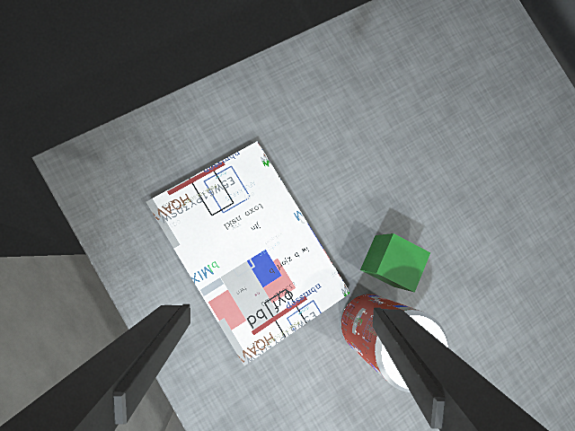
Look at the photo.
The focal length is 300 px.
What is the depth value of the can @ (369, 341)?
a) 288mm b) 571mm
a
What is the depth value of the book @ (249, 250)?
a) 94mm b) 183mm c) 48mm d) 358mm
d
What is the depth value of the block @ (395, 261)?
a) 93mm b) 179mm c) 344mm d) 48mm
c
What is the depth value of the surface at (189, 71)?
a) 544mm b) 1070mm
b
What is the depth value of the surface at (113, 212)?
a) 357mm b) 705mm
a
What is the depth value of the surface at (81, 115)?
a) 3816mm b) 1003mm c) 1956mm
b
